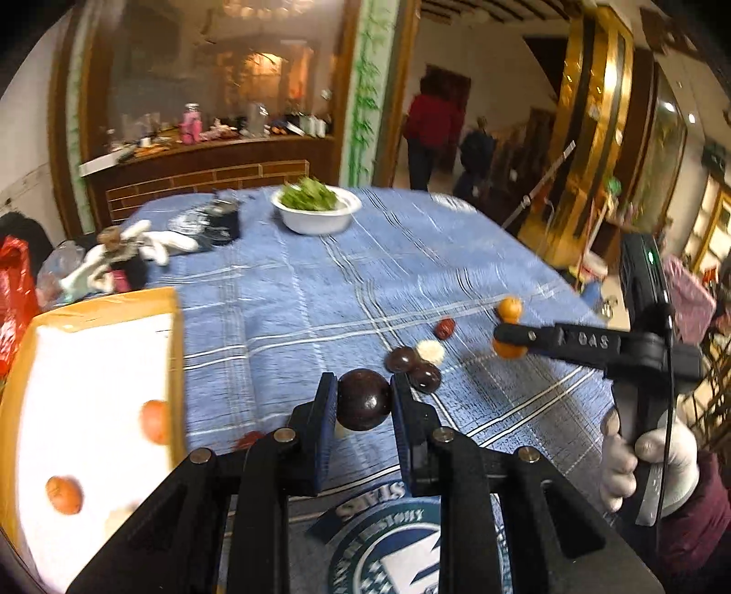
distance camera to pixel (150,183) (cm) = 84
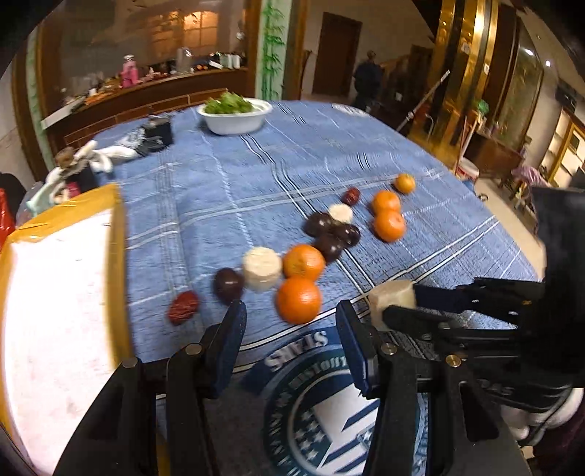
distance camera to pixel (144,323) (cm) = 15
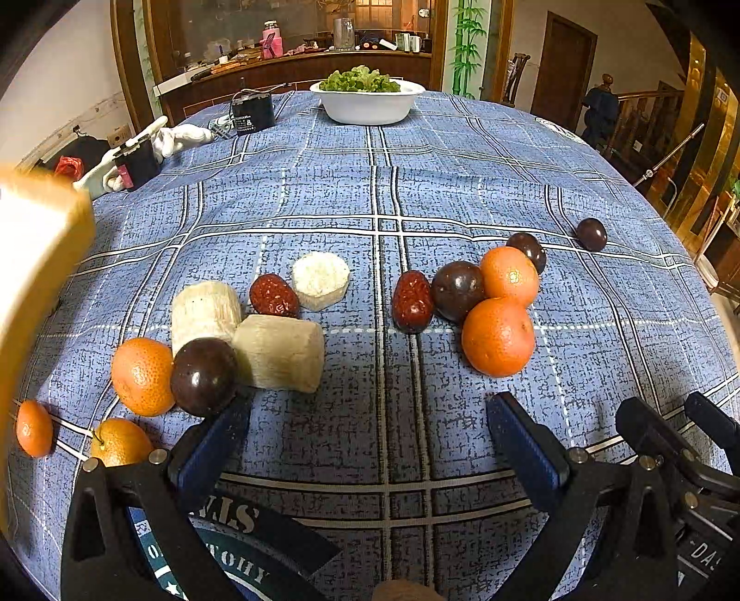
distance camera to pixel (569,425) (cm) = 10
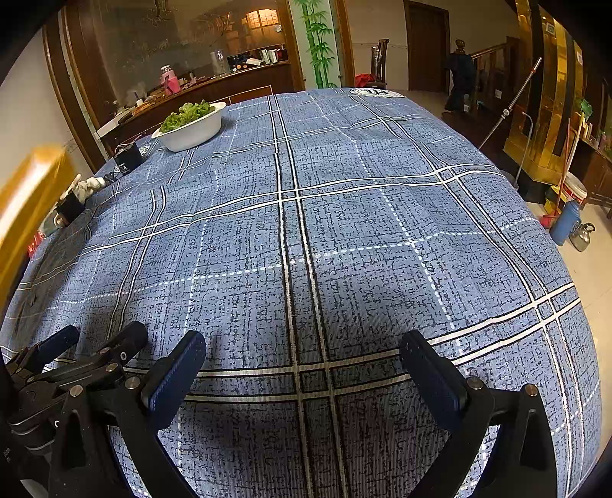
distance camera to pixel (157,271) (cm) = 17
